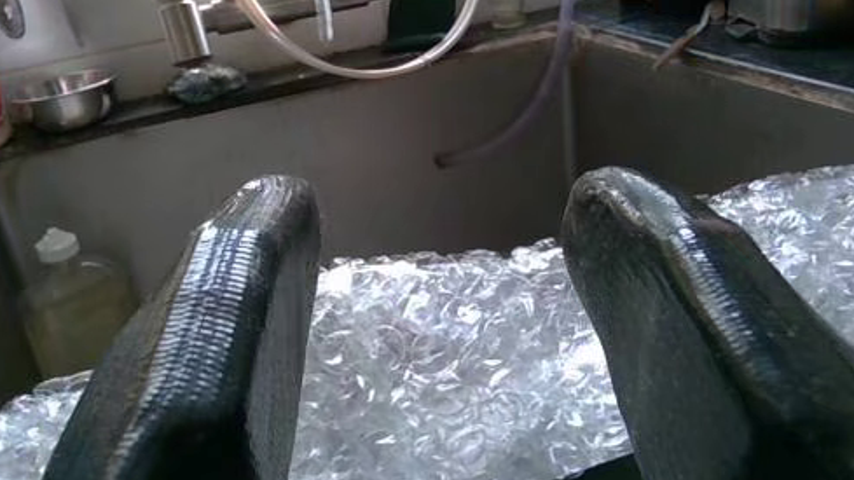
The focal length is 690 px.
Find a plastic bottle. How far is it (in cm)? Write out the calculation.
Location: (81, 302)
Opposite edges: (33, 349), (99, 259)
Size in the image = sqrt((99 - 33)^2 + (349 - 259)^2) = 112 px
True size ≈ 8.4 cm
Depth = focal length * true size / size in the image = 690 * 8.4 / 112 = 51.8 cm
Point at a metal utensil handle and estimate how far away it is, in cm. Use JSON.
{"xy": [7, 11], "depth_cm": 56.2}
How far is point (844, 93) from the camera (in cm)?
40.5
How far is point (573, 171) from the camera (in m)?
0.71
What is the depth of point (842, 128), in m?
0.40
